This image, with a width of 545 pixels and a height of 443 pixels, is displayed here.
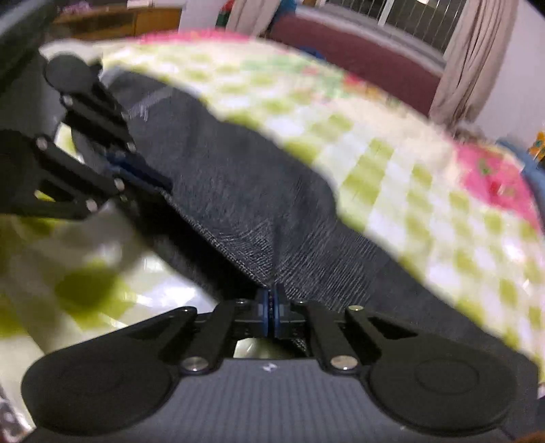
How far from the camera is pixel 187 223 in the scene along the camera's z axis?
201 millimetres

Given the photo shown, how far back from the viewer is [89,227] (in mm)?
182

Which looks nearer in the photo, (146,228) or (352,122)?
(146,228)

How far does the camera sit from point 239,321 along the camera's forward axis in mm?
86

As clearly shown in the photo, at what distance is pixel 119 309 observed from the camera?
14.9 centimetres

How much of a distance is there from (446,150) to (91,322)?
898 mm

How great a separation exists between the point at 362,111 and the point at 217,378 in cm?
73.8

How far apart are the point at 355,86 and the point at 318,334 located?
105.2 centimetres

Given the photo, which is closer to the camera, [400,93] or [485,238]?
[485,238]

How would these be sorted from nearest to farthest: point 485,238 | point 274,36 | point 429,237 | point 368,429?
point 368,429 → point 429,237 → point 485,238 → point 274,36

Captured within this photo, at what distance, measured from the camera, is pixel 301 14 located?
1716 millimetres

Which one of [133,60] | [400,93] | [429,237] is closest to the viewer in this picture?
[429,237]

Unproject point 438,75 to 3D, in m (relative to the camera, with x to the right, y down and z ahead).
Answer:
(1.348, -1.208, 1.396)

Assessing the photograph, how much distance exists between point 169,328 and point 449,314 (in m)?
0.27

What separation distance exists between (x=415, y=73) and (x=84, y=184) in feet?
7.18

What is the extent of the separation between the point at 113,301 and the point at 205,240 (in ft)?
0.29

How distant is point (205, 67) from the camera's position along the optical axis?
55.5cm

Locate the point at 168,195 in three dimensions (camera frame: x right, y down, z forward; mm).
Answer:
(-81, -27, 195)

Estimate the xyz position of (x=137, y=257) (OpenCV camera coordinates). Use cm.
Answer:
(-10.3, 2.3, 18.1)

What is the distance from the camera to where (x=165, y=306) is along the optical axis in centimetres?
16.3

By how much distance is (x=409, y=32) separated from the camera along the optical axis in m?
1.46

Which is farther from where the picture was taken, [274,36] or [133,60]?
[274,36]

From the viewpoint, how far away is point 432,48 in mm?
1422
